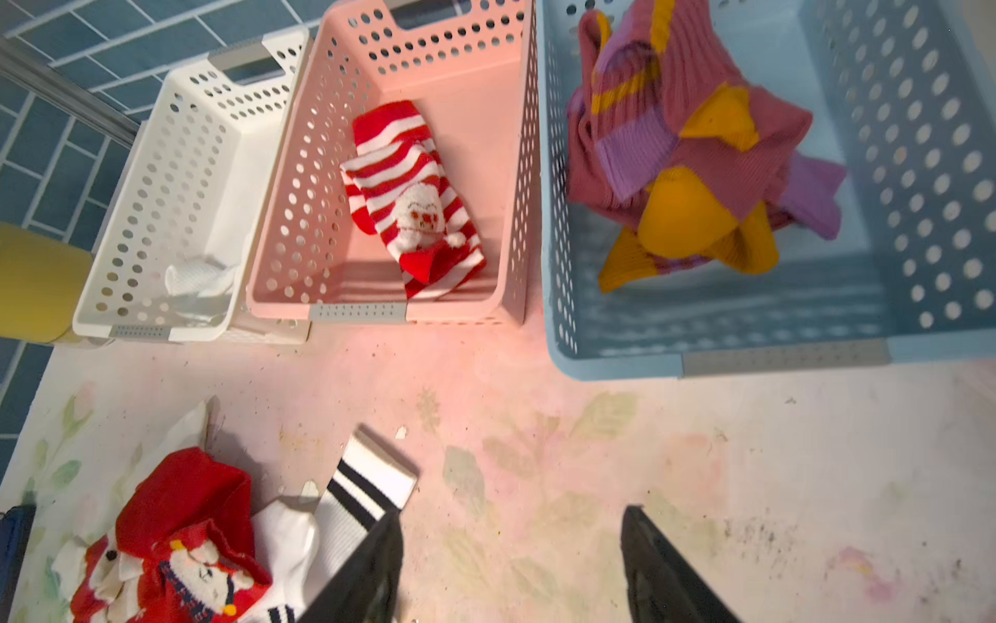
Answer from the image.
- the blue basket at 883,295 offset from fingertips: Right 24 centimeters; up 0 centimeters; forward 15 centimeters.
